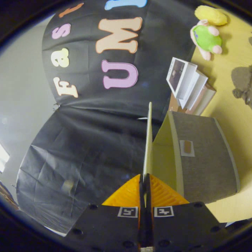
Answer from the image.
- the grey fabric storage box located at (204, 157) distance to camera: 0.179 meters
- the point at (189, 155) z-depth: 0.184 meters
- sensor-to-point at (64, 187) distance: 0.638 meters
